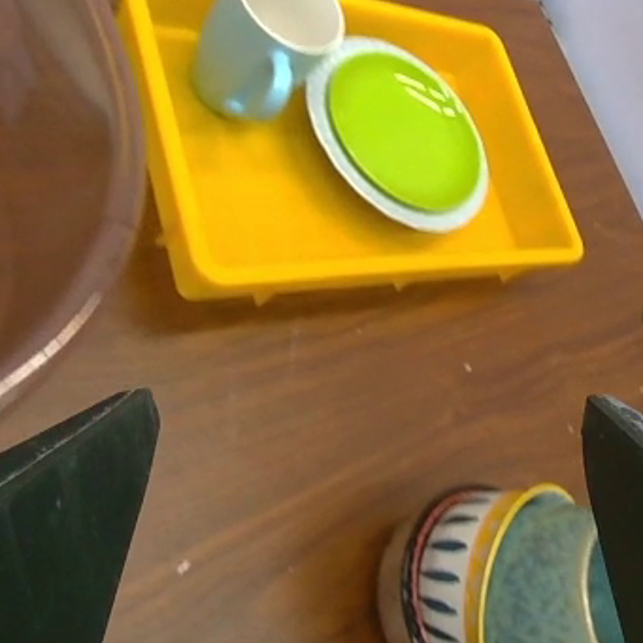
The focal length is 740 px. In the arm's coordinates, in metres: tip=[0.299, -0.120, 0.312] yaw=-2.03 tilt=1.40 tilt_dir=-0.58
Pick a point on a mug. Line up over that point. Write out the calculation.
Mug: pixel (274, 23)
Where the gripper would land: (39, 582)
Error right in the image ≈ 0.053 m
Error up in the image ≈ 0.353 m
Image right, in the arm's axes = (cos(yaw), sin(yaw)) = (cos(-2.03), sin(-2.03)) = (-0.443, -0.896)
Image up, in the arm's axes = (-sin(yaw), cos(yaw)) = (0.896, -0.443)
Move = error right × image right + error up × image up = 0.053 × (-0.443, -0.896) + 0.353 × (0.896, -0.443) = (0.293, -0.204) m
New position = tip + move = (0.299, -0.120) + (0.293, -0.204) = (0.592, -0.324) m
Length of the move = √(0.293² + (-0.204)²) = 0.357 m
Lined up already (within 0.02 m)? 0.357 ≥ 0.02, so no
